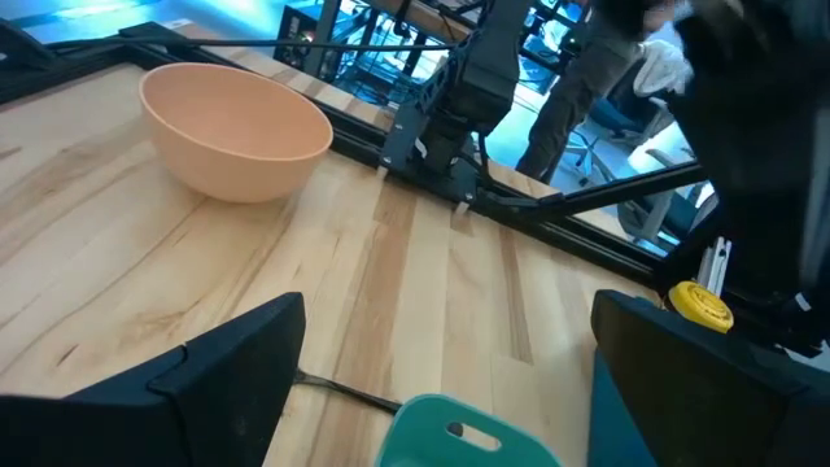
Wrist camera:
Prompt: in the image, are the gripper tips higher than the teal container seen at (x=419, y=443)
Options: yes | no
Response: yes

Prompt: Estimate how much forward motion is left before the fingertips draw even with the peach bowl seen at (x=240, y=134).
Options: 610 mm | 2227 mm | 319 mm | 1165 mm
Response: 319 mm

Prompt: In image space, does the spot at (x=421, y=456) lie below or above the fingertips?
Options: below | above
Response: below

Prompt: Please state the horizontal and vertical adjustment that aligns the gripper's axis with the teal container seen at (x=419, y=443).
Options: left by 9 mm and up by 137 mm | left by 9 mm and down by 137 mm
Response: left by 9 mm and down by 137 mm

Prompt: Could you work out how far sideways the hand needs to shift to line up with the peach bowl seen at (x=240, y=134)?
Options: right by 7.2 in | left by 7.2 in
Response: left by 7.2 in

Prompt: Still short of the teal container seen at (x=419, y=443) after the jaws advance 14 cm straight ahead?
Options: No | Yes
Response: No

